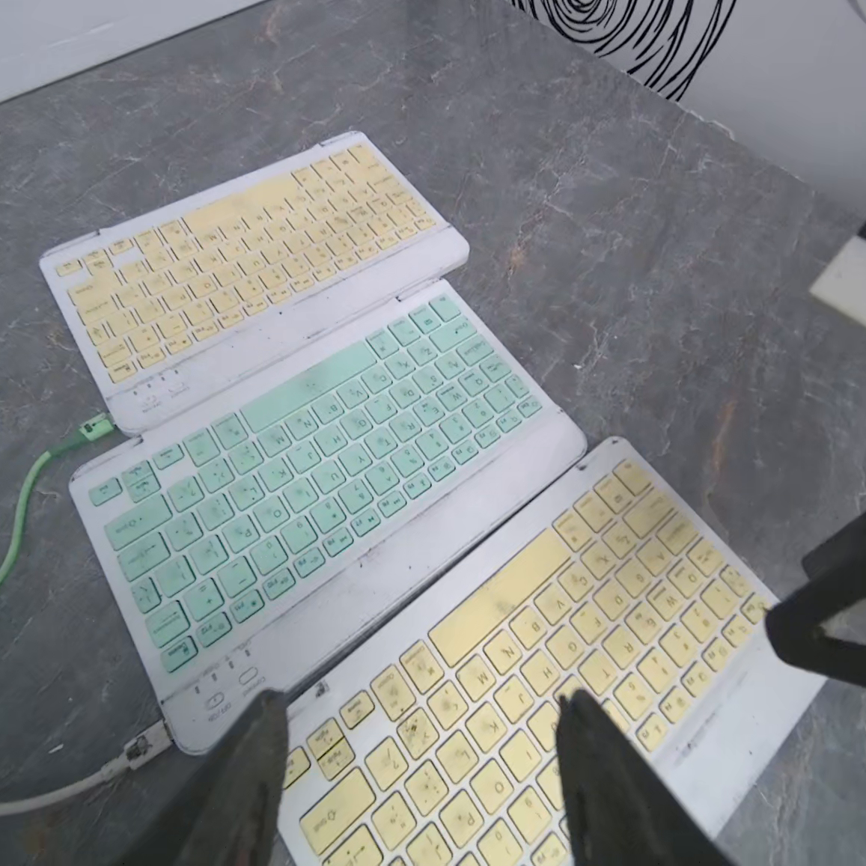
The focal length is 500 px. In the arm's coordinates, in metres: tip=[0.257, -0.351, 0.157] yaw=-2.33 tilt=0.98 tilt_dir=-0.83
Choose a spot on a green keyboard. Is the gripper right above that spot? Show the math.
Green keyboard: pixel (238, 515)
Spot straight below the gripper: (393, 715)
Offset right in the picture ≈ -0.082 m
Offset up in the picture ≈ 0.085 m
Picture right, in the arm's axes = (cos(yaw), sin(yaw)) = (cos(-2.33), sin(-2.33)) = (-0.688, -0.725)
Picture up, in the arm's axes = (-sin(yaw), cos(yaw)) = (0.725, -0.688)
Move = offset right · picture right + offset up · picture up = -0.082 · (-0.688, -0.725) + 0.085 · (0.725, -0.688) = (0.118, 0.001) m
Goal = tip + move = (0.257, -0.351) + (0.118, 0.001) = (0.375, -0.350) m
Distance to move = √(0.118² + 0.001²) = 0.118 m
Lined up (within 0.02 m)? 0.118 ≥ 0.02, so no
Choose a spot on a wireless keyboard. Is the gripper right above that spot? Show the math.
Wireless keyboard: pixel (298, 480)
Spot straight below the gripper: (393, 715)
Offset right in the picture ≈ -0.053 m
Offset up in the picture ≈ 0.103 m
Picture right, in the arm's axes = (cos(yaw), sin(yaw)) = (cos(-2.33), sin(-2.33)) = (-0.688, -0.725)
Picture up, in the arm's axes = (-sin(yaw), cos(yaw)) = (0.725, -0.688)
Move = offset right · picture right + offset up · picture up = -0.053 · (-0.688, -0.725) + 0.103 · (0.725, -0.688) = (0.111, -0.032) m
Goal = tip + move = (0.257, -0.351) + (0.111, -0.032) = (0.368, -0.383) m
Distance to move = √(0.111² + (-0.032)²) = 0.116 m
Lined up (within 0.02 m)? 0.116 ≥ 0.02, so no
